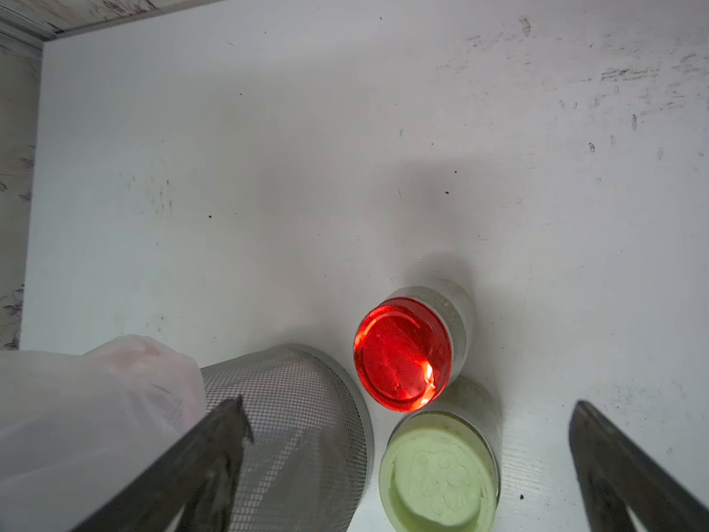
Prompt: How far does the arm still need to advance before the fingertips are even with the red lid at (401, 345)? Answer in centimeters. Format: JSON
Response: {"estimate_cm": 9.7}

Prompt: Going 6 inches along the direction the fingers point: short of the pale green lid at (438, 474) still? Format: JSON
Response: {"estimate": false}

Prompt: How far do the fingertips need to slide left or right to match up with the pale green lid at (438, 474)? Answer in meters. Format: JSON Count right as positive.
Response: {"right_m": 0.023}

